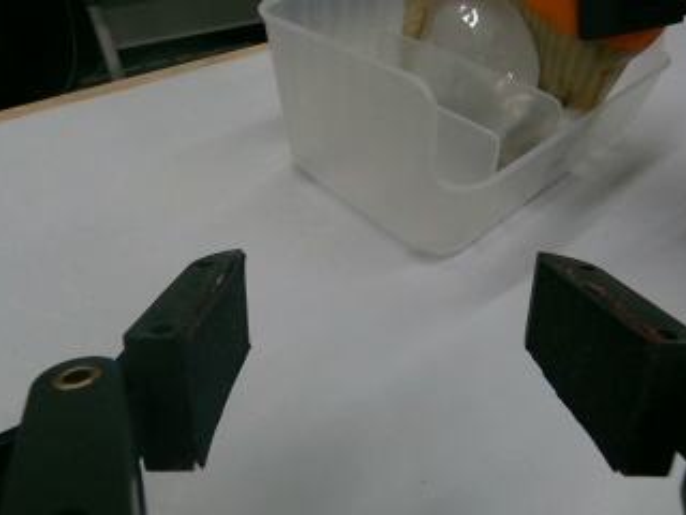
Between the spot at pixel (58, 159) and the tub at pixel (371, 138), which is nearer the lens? tub at pixel (371, 138)
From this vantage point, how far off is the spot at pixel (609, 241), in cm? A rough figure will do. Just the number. 25
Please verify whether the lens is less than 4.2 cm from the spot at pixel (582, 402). No
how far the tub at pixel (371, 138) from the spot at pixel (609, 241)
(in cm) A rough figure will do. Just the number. 14
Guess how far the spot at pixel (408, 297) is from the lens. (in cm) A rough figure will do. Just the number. 22
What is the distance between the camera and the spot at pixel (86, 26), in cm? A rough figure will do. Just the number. 145
